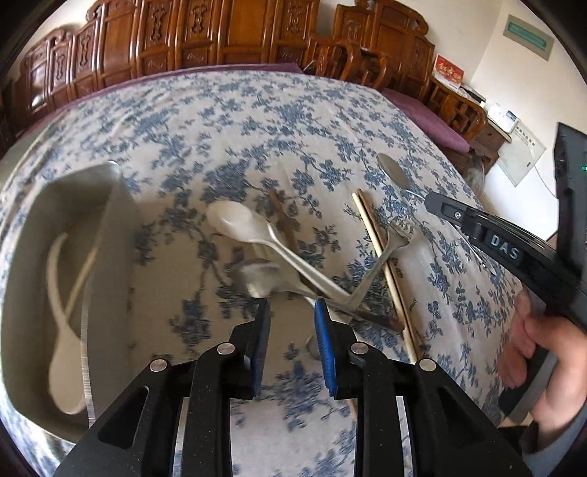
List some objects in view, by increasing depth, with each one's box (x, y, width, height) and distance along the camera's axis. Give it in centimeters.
white plastic spoon: [206, 201, 143, 101]; 16.2 cm
metal spoon: [231, 258, 173, 73]; 16.5 cm
metal spoon: [344, 225, 65, 83]; 19.2 cm
purple seat cushion: [382, 88, 88, 65]; 73.6 cm

